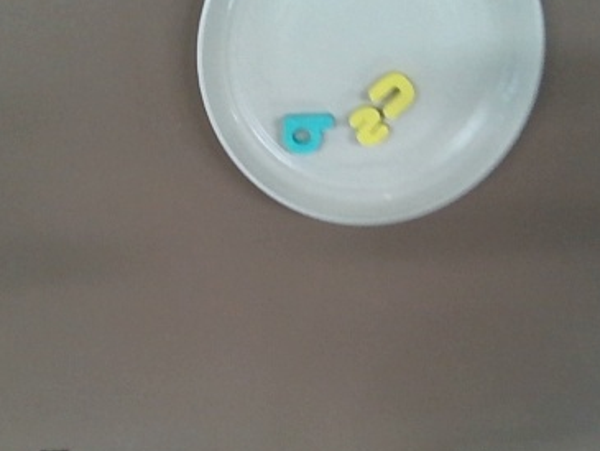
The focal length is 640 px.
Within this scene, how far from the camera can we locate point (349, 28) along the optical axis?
0.378 metres

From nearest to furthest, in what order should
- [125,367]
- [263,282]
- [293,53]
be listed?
1. [293,53]
2. [263,282]
3. [125,367]

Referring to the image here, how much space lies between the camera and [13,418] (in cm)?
50.6

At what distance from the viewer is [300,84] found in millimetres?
391

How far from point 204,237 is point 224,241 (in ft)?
0.045

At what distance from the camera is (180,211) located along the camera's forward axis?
431mm

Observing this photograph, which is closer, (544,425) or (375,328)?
(375,328)

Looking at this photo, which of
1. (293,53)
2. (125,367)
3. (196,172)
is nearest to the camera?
(293,53)

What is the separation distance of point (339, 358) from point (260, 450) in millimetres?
111

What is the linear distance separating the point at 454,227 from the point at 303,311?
123mm

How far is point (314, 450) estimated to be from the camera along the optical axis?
515mm

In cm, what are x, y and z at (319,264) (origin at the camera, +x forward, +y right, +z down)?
(44.6, 1.4, 2.7)

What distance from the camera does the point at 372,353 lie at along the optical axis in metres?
0.476

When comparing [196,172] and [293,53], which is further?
[196,172]

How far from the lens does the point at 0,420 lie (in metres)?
0.507

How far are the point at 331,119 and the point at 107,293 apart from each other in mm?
204

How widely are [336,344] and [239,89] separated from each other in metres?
0.201

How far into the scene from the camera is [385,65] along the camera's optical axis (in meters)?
0.386

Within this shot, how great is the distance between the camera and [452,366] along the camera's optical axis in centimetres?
48.0

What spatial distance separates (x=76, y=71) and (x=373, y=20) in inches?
7.22

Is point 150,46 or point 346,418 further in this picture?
point 346,418

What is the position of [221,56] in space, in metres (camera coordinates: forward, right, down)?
(0.373, -0.046, -0.098)

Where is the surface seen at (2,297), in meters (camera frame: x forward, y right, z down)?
(0.460, -0.215, 0.052)
